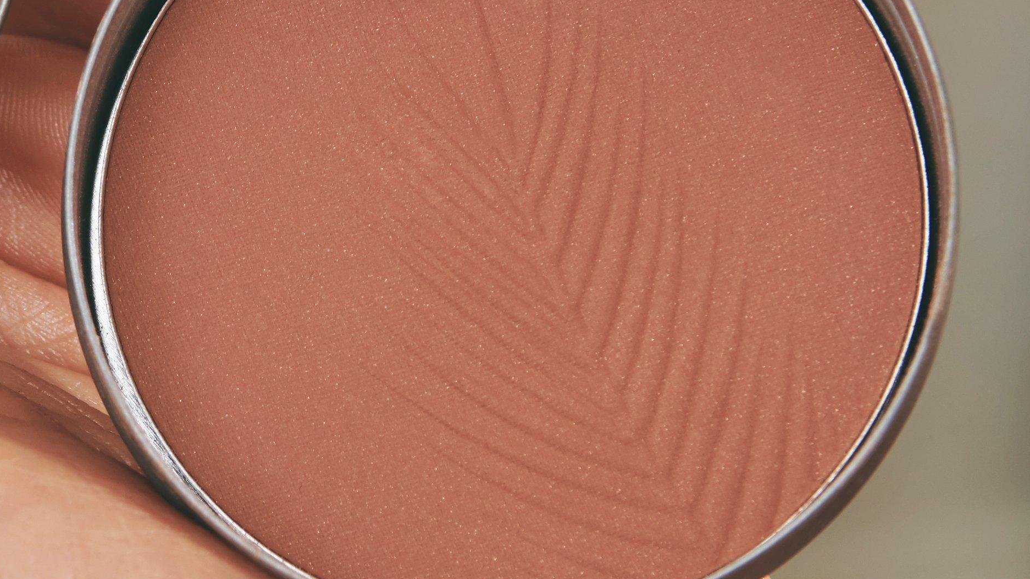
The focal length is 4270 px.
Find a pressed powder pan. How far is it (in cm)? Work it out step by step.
Position in the image: (507, 203)
Endpoints: (110, 9), (912, 397)
Apparent size = sqrt((912 - 110)^2 + (397 - 9)^2) = 891 px
True size: about 6.9 cm
Distance from the camera = focal length * true size / apparent size = 4270 * 6.9 / 891 = 33.1 cm
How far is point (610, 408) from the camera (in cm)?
33.0
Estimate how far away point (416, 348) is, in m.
0.332
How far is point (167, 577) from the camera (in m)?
0.318
